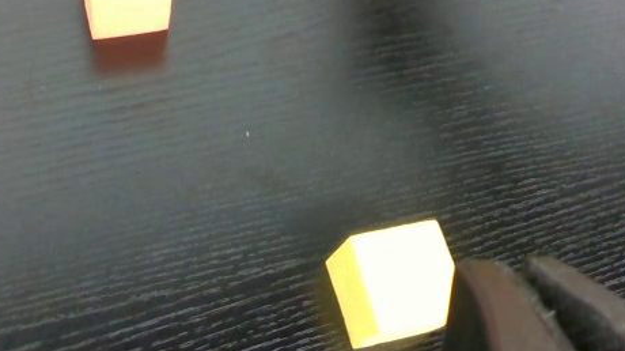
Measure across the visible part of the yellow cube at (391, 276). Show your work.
Actual span ≈ 4.0 cm
Opposite edges: (380, 229), (407, 337)
Span in the image = √((407 - 380)² + (337 - 229)²) = 111 px
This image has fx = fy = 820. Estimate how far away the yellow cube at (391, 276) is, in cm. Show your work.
Depth = focal length × actual span / span in the image = 820 × 4.0 / 111 = 29.5 cm
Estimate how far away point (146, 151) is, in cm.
35.9
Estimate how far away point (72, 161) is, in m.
0.35
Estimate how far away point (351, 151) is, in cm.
36.9
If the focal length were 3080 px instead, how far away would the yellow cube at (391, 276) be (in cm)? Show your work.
Depth = focal length × actual span / span in the image = 3080 × 4.0 / 111 = 111.0 cm
